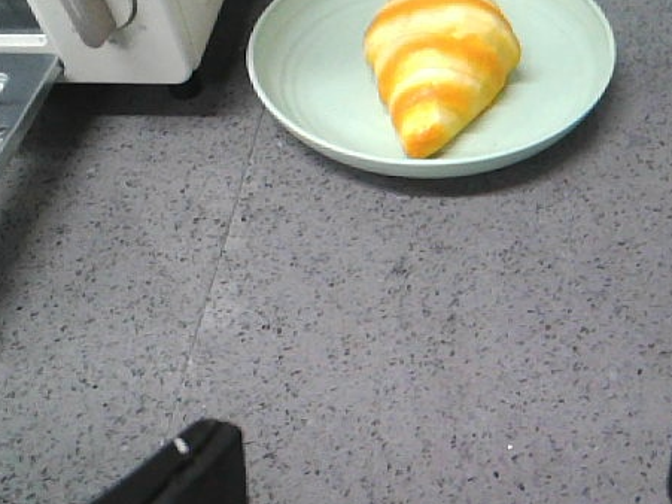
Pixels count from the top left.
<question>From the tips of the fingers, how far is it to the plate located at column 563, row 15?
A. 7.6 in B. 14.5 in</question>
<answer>B. 14.5 in</answer>
